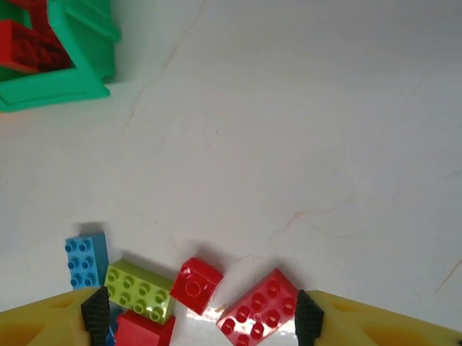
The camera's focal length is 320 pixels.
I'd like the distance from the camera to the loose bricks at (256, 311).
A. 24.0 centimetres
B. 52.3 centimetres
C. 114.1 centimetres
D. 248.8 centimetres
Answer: A
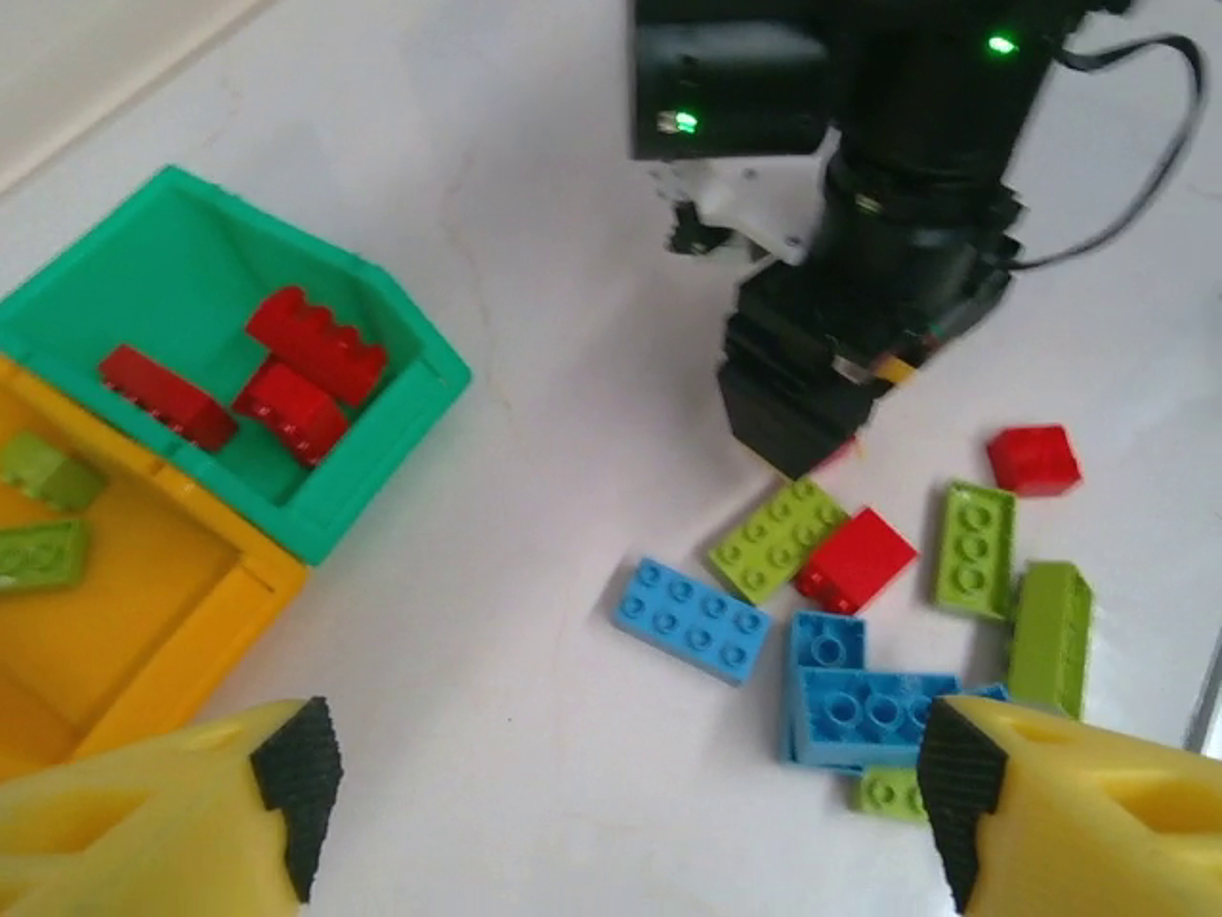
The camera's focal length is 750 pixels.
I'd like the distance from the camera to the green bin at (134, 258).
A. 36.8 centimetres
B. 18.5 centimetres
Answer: A
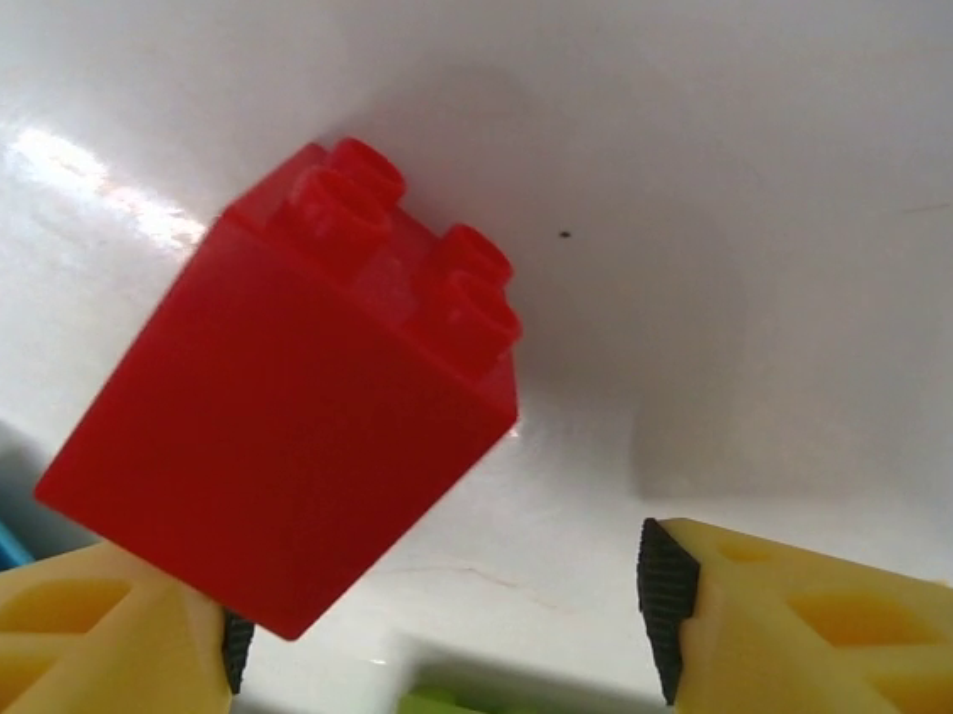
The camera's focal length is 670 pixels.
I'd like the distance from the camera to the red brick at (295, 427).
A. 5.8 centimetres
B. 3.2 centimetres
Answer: A
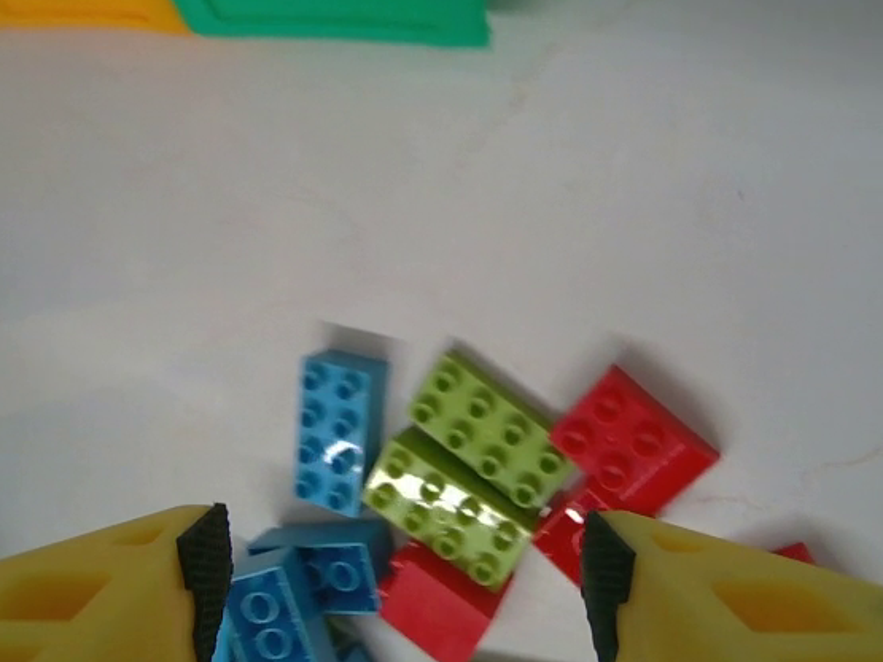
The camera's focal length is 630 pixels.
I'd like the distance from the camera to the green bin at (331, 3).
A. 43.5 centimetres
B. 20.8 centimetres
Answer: B
